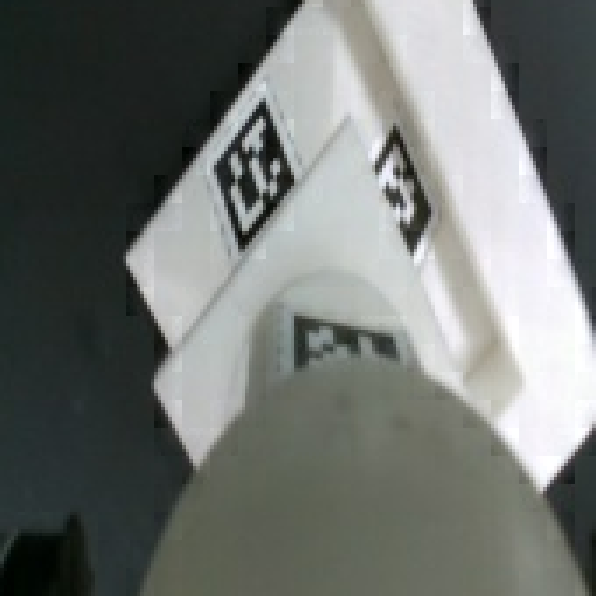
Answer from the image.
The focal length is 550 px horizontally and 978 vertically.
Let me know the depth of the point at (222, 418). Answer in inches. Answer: That's 5.0 inches.
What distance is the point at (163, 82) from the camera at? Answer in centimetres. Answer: About 17.6 centimetres from the camera.
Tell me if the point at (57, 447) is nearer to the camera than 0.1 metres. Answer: No.
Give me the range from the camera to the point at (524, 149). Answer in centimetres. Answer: I'd estimate 15.2 centimetres.
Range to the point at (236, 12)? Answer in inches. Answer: Looks like 6.8 inches.
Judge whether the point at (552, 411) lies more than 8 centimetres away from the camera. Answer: Yes.
